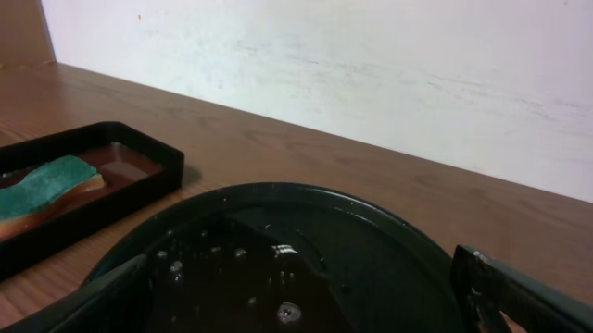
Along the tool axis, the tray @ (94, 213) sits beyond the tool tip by 192 millimetres.
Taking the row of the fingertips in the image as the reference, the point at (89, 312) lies below it.
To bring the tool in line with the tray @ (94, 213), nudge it left.
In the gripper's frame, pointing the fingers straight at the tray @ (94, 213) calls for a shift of 213 millimetres left and 106 millimetres down.
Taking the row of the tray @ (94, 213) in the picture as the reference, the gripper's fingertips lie below it.
